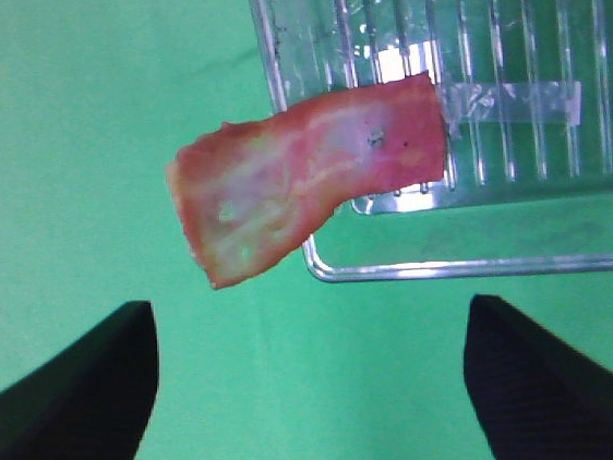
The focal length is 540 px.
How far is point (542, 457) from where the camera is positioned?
9.0 cm

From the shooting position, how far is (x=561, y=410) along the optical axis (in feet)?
0.274

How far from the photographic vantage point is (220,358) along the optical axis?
281 mm

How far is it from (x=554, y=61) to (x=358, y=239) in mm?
103

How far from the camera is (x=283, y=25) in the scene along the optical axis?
8.33 inches

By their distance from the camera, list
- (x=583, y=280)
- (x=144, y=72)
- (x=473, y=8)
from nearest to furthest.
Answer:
(x=473, y=8) < (x=583, y=280) < (x=144, y=72)

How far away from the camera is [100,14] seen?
232 millimetres

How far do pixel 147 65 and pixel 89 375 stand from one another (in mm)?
178

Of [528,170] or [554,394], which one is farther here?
[528,170]

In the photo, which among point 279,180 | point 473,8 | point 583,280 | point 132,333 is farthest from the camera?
point 583,280

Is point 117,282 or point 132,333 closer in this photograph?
point 132,333

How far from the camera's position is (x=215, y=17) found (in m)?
0.218

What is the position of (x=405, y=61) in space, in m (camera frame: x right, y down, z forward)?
(0.038, -0.064, 0.202)

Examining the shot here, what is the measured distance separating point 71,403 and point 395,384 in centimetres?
19.6

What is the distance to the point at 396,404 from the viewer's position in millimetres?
261

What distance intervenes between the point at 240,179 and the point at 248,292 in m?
0.116

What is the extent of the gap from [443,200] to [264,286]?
0.094 m

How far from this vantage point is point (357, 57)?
0.678 feet

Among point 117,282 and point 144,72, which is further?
point 117,282

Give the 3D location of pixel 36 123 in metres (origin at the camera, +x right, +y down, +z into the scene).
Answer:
(-0.131, -0.052, 0.262)

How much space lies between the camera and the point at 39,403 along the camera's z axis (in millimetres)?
80

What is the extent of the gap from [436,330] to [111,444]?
169 millimetres

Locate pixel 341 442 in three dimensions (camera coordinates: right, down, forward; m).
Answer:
(0.018, 0.105, 0.278)
